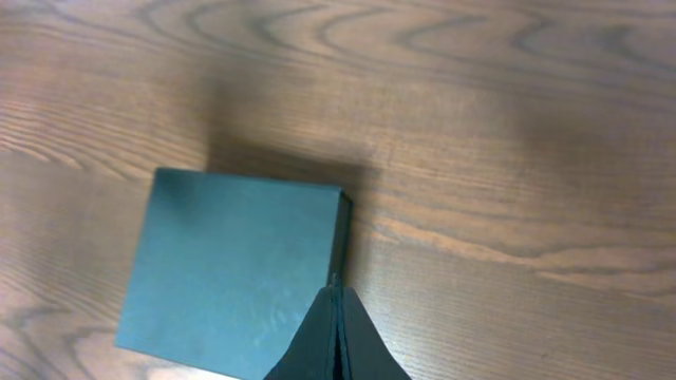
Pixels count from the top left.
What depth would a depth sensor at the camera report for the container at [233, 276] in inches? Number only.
12

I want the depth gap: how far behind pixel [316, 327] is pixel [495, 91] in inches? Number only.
12

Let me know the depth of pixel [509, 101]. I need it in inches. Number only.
15

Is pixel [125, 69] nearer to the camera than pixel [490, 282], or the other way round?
pixel [490, 282]

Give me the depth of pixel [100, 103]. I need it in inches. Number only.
20

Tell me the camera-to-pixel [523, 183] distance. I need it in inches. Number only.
14

